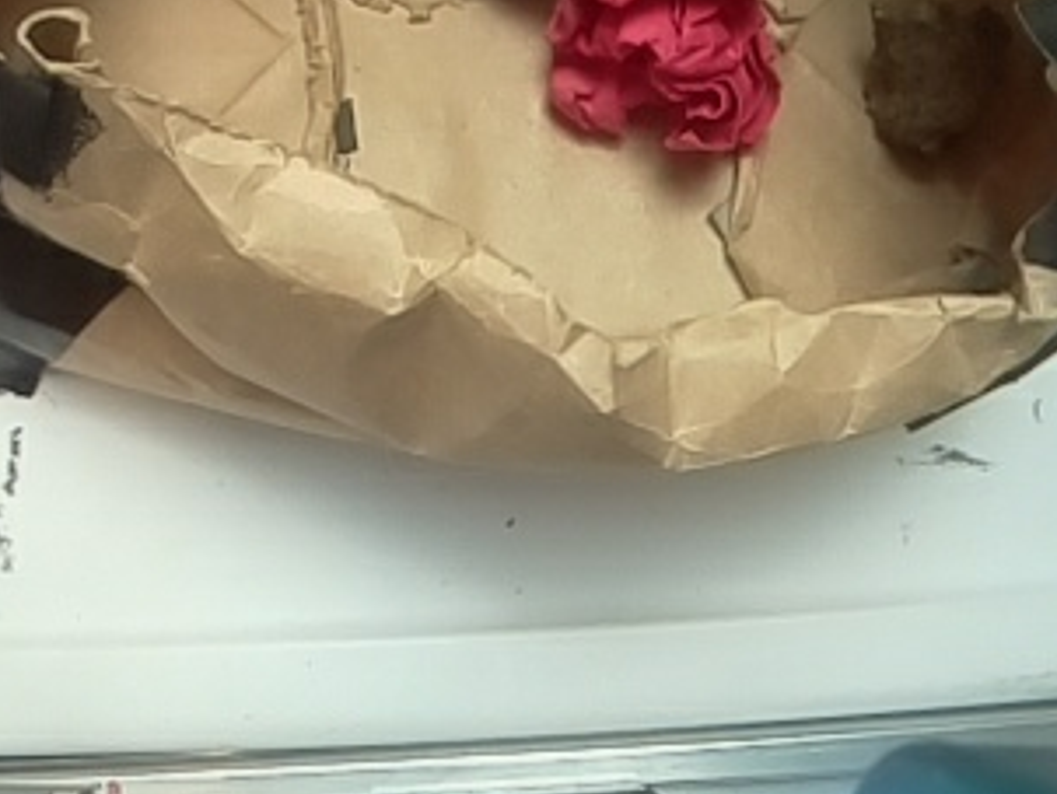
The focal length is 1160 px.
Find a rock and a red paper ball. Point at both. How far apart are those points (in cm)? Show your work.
Rock: at (922, 78), depth ≈ 27.2 cm
Red paper ball: at (670, 43), depth ≈ 26.2 cm
Gap across the image ≈ 6.4 cm
Depth gap = 27.2 - 26.2 = 1.0 cm
Total distance = √(gap across the image² + depth gap²) = √(6.4² + 1.0²) = 6.5 cm
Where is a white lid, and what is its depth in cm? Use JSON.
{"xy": [456, 564], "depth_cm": 29.2}
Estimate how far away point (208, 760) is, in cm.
29.2
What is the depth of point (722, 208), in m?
0.295
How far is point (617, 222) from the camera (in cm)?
29.8
